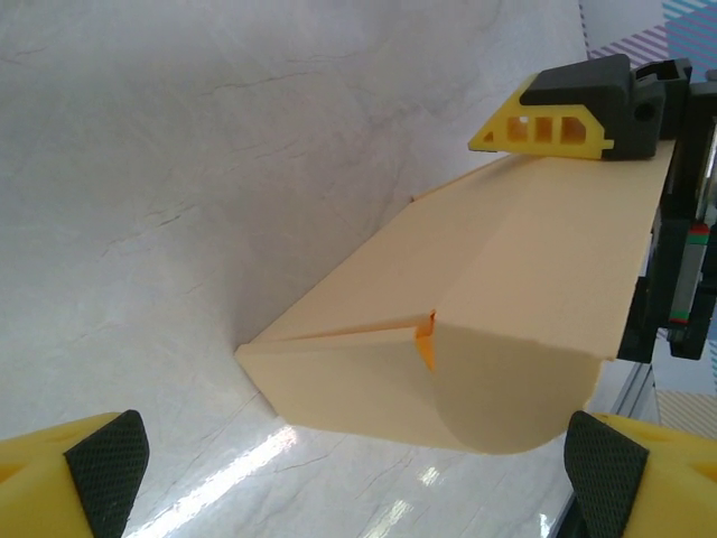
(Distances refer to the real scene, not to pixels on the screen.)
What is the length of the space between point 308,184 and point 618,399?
1.749 feet

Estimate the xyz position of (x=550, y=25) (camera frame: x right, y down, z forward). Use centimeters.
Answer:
(21.8, -26.9, 47.7)

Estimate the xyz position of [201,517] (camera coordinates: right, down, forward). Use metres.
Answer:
(-0.058, 0.094, 0.167)

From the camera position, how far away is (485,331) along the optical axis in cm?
10.4

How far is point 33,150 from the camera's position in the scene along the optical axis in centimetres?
13.7

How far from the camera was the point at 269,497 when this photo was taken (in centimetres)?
18.8

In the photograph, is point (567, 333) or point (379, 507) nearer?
point (567, 333)

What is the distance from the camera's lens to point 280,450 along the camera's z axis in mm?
194

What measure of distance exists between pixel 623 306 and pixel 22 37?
18.8cm

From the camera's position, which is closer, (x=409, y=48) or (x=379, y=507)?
(x=379, y=507)

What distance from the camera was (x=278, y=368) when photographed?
6.34 inches

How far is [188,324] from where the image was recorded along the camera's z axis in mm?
169

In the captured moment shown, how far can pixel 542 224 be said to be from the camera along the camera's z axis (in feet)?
0.452

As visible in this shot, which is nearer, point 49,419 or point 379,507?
point 49,419

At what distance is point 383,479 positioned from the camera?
239 millimetres

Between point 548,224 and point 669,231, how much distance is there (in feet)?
0.193

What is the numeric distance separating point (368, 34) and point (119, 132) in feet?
0.537
